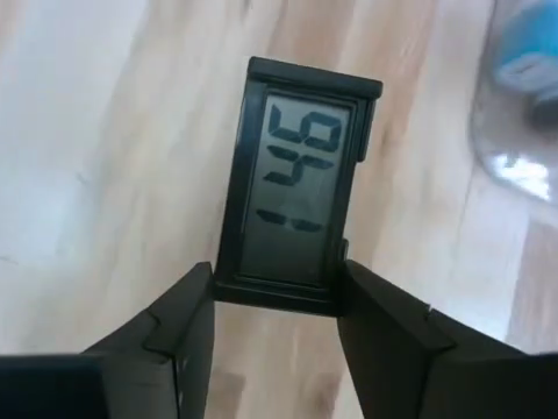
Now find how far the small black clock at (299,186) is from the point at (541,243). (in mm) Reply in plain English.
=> The estimated distance from the small black clock at (299,186) to the point at (541,243) is 183 millimetres.
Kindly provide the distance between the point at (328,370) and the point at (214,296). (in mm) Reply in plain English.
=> From the point at (328,370) to the point at (214,296) it is 96 millimetres.
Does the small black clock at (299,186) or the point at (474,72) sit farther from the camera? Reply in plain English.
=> Between the small black clock at (299,186) and the point at (474,72), the object deeper in the scene is the point at (474,72).
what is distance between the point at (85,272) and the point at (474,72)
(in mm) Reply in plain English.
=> The estimated distance from the point at (474,72) to the point at (85,272) is 216 millimetres.
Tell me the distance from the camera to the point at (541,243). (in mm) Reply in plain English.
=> Relative to the camera, the point at (541,243) sits at a depth of 217 millimetres.
